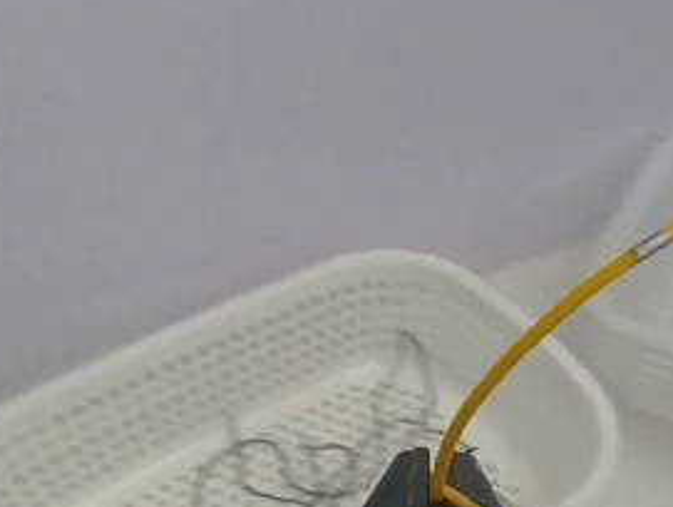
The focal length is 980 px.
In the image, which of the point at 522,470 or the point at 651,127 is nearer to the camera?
the point at 522,470

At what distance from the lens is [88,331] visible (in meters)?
0.621

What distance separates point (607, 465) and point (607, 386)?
0.488 ft

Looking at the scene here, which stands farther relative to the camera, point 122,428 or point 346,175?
point 346,175

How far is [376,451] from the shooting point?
61.4cm

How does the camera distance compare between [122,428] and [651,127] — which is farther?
[651,127]

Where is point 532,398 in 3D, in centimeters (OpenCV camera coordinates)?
(12.1, 8.9, 58.8)

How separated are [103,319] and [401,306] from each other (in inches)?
7.46

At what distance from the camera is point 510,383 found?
23.88 inches

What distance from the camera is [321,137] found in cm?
61.2

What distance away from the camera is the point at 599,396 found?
0.539 metres

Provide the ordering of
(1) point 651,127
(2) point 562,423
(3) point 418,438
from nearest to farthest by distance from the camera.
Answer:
(2) point 562,423 → (3) point 418,438 → (1) point 651,127

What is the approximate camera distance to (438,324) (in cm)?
64.6

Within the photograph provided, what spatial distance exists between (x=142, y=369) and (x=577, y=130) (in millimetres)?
349

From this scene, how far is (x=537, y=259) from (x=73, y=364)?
35.7 centimetres

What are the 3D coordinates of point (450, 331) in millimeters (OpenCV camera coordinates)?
(76, 52, 639)

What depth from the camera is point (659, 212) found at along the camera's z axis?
681 mm

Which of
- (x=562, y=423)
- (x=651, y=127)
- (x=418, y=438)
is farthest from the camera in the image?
(x=651, y=127)

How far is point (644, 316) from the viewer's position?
686 mm

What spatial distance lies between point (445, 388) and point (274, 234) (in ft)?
0.498

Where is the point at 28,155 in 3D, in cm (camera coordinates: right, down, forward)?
(-16.0, -5.0, 53.9)

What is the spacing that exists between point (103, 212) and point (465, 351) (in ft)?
0.787

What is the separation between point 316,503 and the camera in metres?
0.586
